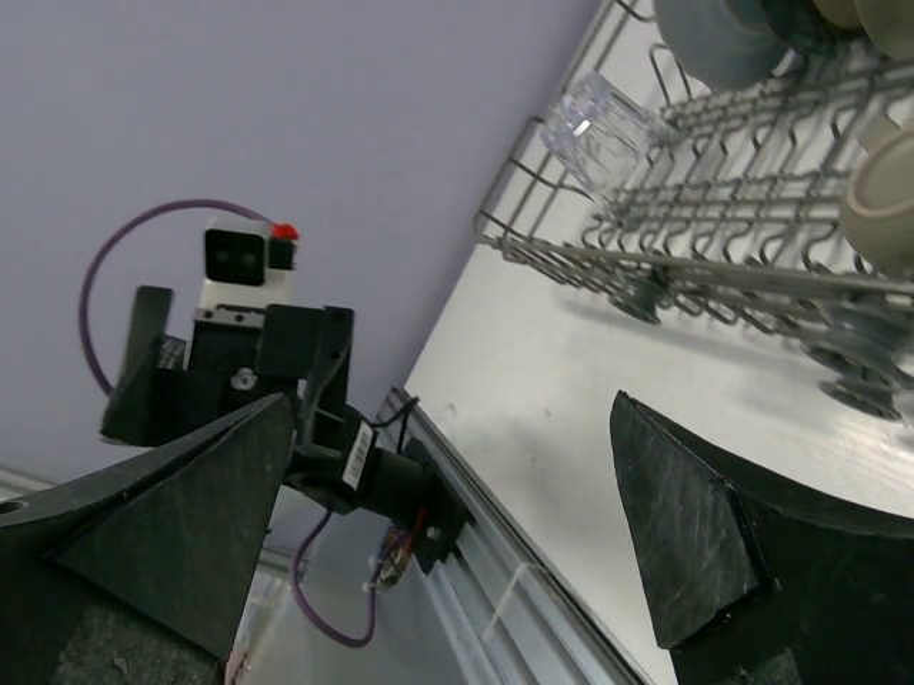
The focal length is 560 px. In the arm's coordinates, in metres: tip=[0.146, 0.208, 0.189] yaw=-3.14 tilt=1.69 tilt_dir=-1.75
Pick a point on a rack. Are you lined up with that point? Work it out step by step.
Rack: at (721, 229)
Where the gripper would land, going straight down: (871, 600)
Gap right in the image ≈ 0.037 m, ignoring height (the point only appears left of the landing spot because of the viewpoint)
Gap up in the image ≈ 0.235 m
Image right, in the arm's axes = (cos(yaw), sin(yaw)) = (cos(-3.14), sin(-3.14)) = (-1.000, -0.002)
Image up, in the arm's axes = (-sin(yaw), cos(yaw)) = (0.002, -1.000)
Move = gap right × image right + gap up × image up = 0.037 × (-1.000, -0.002) + 0.235 × (0.002, -1.000) = (-0.037, -0.235) m
Target = tip + move = (0.146, 0.208) + (-0.037, -0.235) = (0.109, -0.027) m
Distance to move = √((-0.037)² + (-0.235)²) = 0.238 m
Lined up (within 0.02 m)? 0.238 ≥ 0.02, so no
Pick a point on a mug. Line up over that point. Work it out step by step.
Mug: at (877, 206)
Where the gripper would land, going straight down: (871, 600)
Gap right in the image ≈ 0.100 m
Gap up in the image ≈ 0.091 m
Image right, in the arm's axes = (cos(yaw), sin(yaw)) = (cos(-3.14), sin(-3.14)) = (-1.000, -0.002)
Image up, in the arm's axes = (-sin(yaw), cos(yaw)) = (0.002, -1.000)
Move = gap right × image right + gap up × image up = 0.100 × (-1.000, -0.002) + 0.091 × (0.002, -1.000) = (-0.100, -0.091) m
Target = tip + move = (0.146, 0.208) + (-0.100, -0.091) = (0.046, 0.117) m
Distance to move = √((-0.100)² + (-0.091)²) = 0.135 m
Lined up before the move (within 0.02 m)? 0.135 ≥ 0.02, so no
